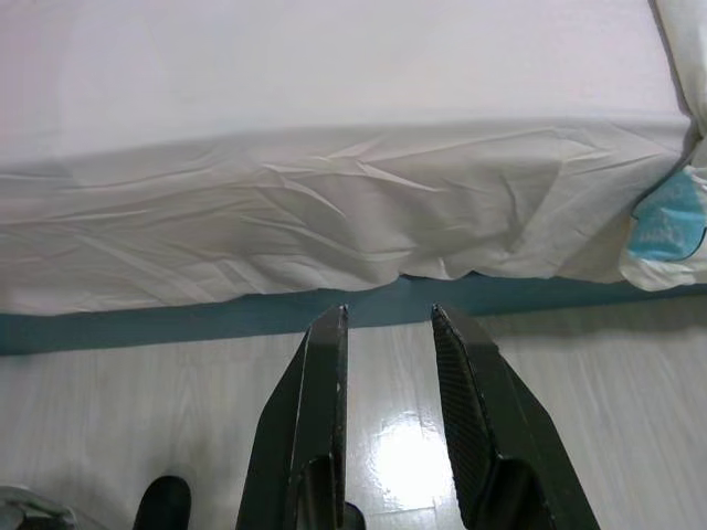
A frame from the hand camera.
The range from the camera to point 167,347 is 71.8 cm.
The distance from the camera to point 524,357 is 74.7 cm.
The camera is separated from point 582,119 by 37.6 cm.
Looking through the camera, point 137,502 is about 62.6 cm away.
Of point 197,266 and point 122,151, the camera is farther from point 197,266.
